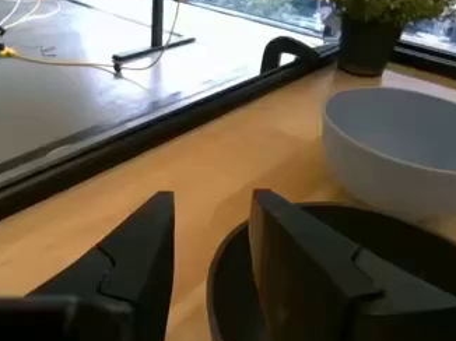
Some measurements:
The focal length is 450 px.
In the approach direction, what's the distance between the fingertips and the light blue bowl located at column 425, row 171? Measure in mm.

Approximately 188 millimeters.

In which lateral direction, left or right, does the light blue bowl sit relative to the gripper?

Right.

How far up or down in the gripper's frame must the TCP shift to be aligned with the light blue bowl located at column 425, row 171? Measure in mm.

75 millimeters down.

